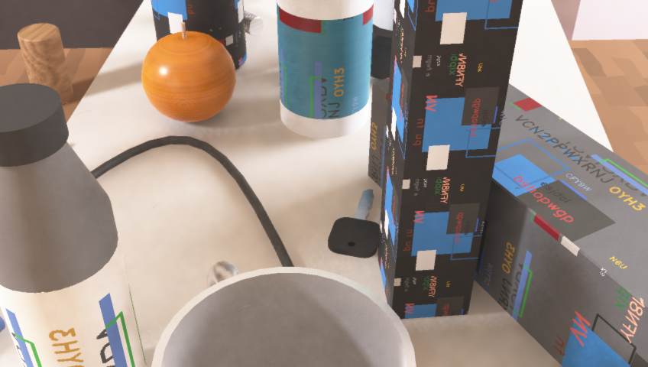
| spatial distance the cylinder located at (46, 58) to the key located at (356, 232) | 25.1 cm |
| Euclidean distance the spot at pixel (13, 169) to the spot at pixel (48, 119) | 2.0 cm |
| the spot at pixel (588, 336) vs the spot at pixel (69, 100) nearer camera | The spot at pixel (588, 336) |
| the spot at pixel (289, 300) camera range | 27.4 cm |
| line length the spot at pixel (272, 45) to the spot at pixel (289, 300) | 36.1 cm |
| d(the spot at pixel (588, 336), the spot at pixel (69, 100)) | 38.4 cm |
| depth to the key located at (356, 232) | 41.5 cm |
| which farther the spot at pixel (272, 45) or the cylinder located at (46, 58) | The spot at pixel (272, 45) |
